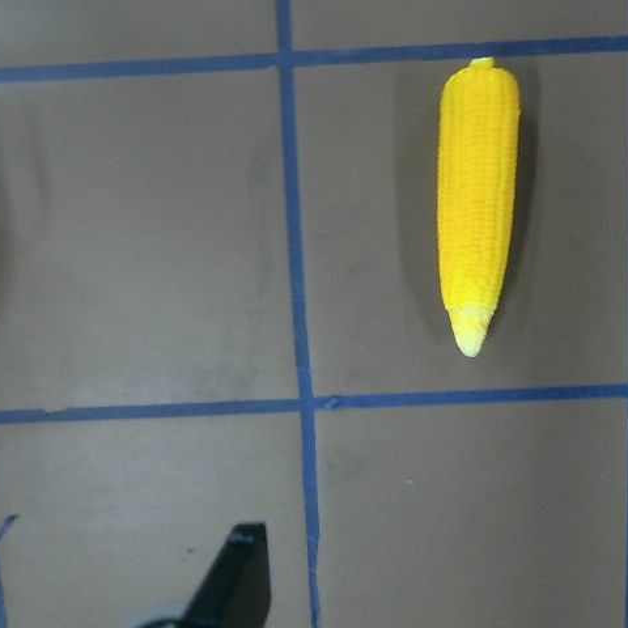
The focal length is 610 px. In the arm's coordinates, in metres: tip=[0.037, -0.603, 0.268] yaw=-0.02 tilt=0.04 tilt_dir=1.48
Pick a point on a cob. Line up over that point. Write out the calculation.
Cob: at (478, 105)
Spot straight below the gripper: (423, 370)
Offset right in the picture ~ 0.035 m
Offset up in the picture ~ 0.169 m
Picture right, in the arm's axes = (cos(yaw), sin(yaw)) = (cos(-0.02), sin(-0.02)) = (1.000, -0.020)
Picture up, in the arm's axes = (-sin(yaw), cos(yaw)) = (0.020, 1.000)
Move = offset right * picture right + offset up * picture up = 0.035 * (1.000, -0.020) + 0.169 * (0.020, 1.000) = (0.038, 0.168) m
Target = tip + move = (0.037, -0.603) + (0.038, 0.168) = (0.075, -0.435) m
Distance to move = sqrt(0.038**2 + 0.168**2) = 0.172 m
Lined up before moving (within 0.02 m)? 0.172 >= 0.02, so no
